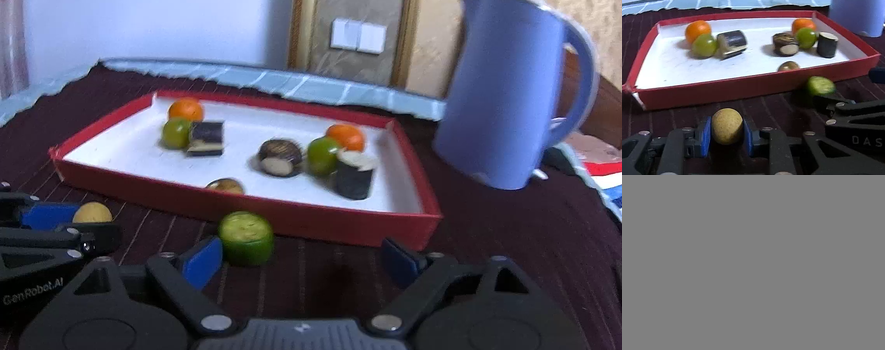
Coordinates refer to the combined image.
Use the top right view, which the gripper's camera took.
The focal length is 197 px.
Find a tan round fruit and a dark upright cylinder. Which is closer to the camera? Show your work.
Tan round fruit: pixel (727, 126), depth ≈ 13.9 cm
Dark upright cylinder: pixel (827, 45), depth ≈ 25.8 cm
Depths: 13.9 < 25.8
Answer: tan round fruit
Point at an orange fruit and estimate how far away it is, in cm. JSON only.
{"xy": [697, 30], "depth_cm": 28.7}
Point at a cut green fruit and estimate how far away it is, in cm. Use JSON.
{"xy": [820, 86], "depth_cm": 18.5}
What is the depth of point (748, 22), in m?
0.355
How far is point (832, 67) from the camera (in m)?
0.200
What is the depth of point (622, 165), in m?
0.062
